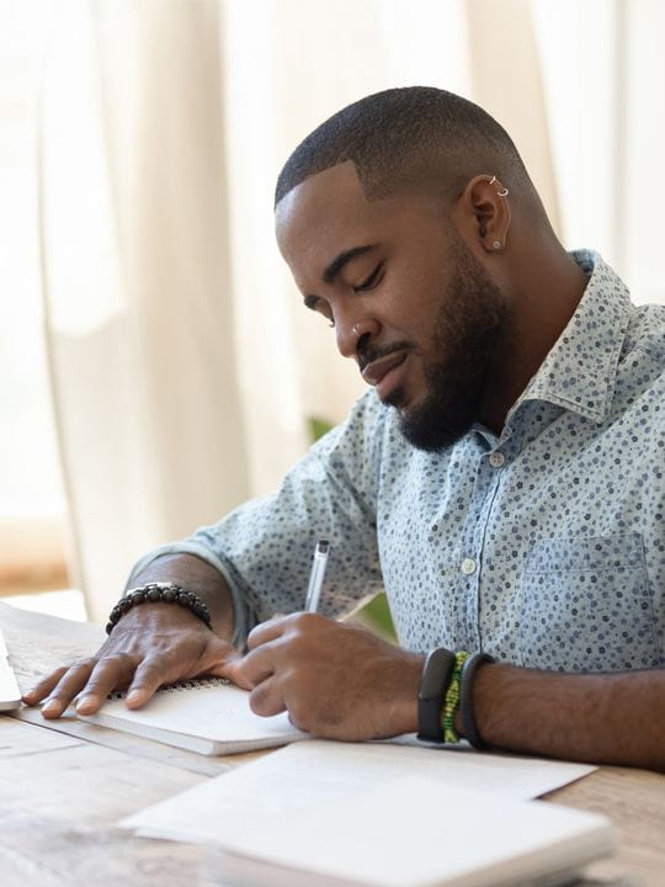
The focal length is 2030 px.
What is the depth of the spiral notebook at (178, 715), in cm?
145.9
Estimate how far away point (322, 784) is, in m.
1.293
